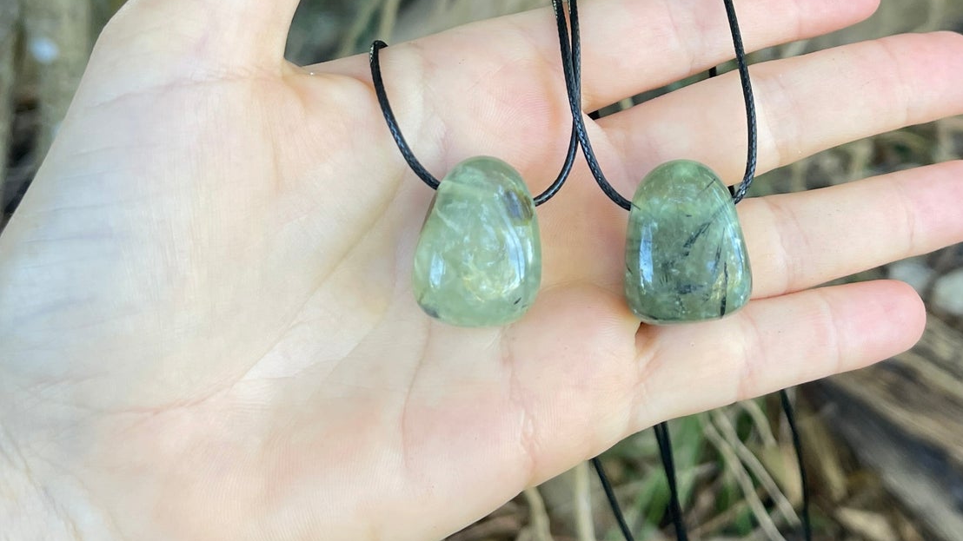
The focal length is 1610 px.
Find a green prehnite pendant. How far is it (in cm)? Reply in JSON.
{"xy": [479, 247], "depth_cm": 30.0}
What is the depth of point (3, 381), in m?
0.30
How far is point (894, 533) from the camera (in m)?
0.38
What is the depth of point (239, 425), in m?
0.30
